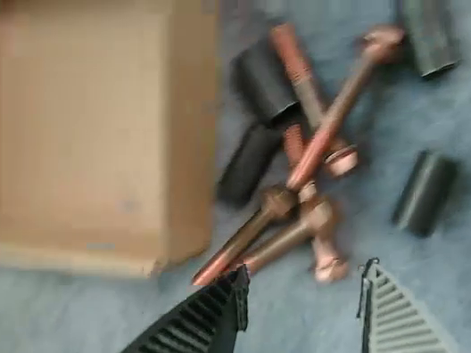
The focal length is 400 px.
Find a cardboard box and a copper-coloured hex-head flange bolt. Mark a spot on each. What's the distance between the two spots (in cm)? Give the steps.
Cardboard box: at (103, 86), depth: about 23.1 cm
Copper-coloured hex-head flange bolt: at (384, 39), depth: about 16.7 cm
Difference in the image plane: about 14.3 cm
Depth difference = 23.1 - 16.7 = 6.4 cm
Distance = sqrt(difference in the image plane^2 + depth difference^2) = sqrt(14.3^2 + 6.4^2) = 15.7 cm
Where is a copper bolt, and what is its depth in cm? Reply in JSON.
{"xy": [340, 160], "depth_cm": 18.0}
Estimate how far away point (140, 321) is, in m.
0.247
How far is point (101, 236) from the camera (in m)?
0.222
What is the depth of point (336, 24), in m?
0.185
